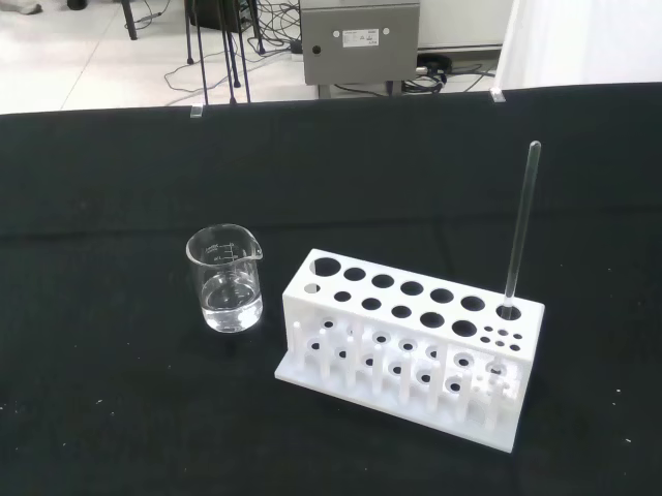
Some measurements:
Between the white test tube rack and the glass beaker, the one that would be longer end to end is the white test tube rack.
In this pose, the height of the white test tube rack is 0.089 meters.
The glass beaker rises 0.096 meters from the tabletop.
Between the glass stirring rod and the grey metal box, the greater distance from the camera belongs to the grey metal box.
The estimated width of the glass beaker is 0.062 meters.
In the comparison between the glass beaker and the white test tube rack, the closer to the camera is the white test tube rack.
